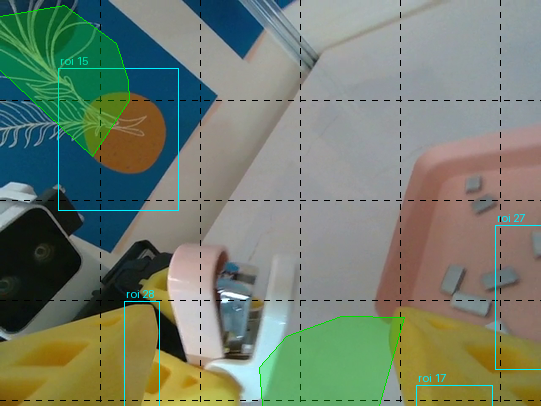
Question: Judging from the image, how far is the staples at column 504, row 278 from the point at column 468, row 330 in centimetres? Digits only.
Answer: 22.1

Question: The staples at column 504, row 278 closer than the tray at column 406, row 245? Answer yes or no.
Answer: Yes.

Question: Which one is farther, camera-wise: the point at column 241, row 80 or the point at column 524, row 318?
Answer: point at column 241, row 80

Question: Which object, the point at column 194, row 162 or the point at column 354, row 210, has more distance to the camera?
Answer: point at column 194, row 162

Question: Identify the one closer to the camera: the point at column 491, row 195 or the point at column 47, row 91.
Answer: point at column 491, row 195

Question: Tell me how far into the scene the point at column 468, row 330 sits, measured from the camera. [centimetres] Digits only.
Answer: 7.5

